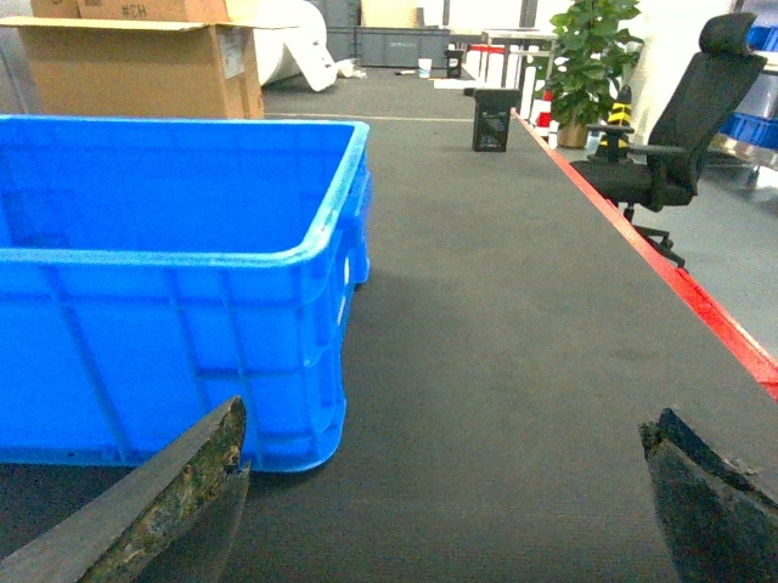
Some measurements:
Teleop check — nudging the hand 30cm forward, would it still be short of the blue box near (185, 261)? No
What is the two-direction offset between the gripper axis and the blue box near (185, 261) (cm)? Shift 11.5cm to the left and 3.3cm down.
